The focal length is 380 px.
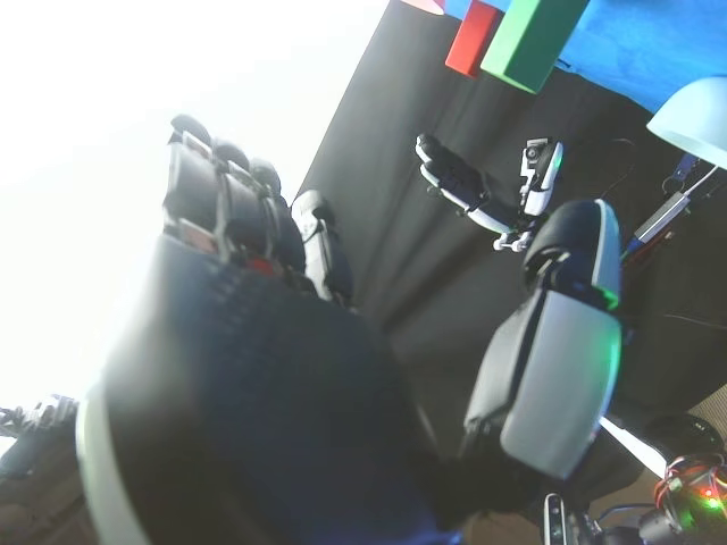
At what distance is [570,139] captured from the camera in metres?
0.745

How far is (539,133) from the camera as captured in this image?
2.451 feet
